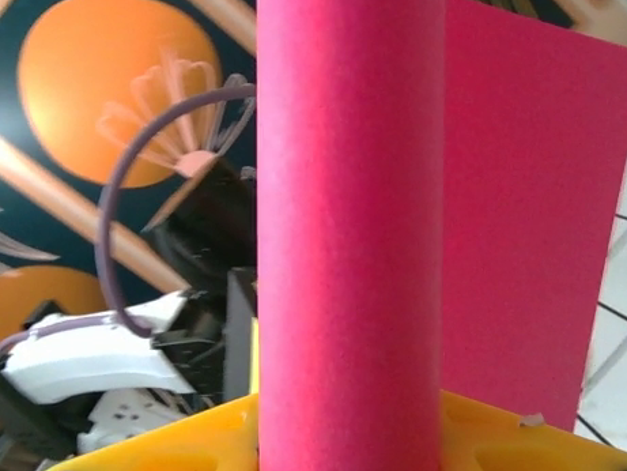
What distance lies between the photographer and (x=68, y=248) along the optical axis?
765 mm

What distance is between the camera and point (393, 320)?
0.062 meters

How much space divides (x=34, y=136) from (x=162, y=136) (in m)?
0.168

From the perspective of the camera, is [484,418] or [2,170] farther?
[2,170]

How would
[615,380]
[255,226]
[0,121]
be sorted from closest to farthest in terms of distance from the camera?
[255,226] → [615,380] → [0,121]

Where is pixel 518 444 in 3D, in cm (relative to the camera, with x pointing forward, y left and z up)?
(6.9, -2.7, -2.7)

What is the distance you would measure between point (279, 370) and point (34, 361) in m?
0.452

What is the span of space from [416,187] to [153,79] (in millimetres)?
730

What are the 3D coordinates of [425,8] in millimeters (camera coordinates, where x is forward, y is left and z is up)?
(63, -13, 27)

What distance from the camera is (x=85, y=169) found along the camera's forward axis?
2.437ft

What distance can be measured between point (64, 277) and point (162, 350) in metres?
0.473

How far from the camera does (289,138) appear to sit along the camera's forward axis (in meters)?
0.063

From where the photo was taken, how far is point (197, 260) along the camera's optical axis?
304 millimetres

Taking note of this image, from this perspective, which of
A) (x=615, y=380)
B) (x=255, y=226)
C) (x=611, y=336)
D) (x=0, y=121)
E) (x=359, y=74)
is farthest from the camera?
(x=0, y=121)

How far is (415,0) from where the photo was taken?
0.062 m

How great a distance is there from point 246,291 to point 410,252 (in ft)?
0.440

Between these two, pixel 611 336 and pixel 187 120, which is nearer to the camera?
pixel 611 336

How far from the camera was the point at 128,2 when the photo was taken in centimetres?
70.1

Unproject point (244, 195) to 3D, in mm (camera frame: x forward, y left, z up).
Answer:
(303, 39, 23)

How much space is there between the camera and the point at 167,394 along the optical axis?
51.9cm

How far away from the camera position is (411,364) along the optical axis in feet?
0.209

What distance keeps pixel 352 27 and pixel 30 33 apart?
77.2cm
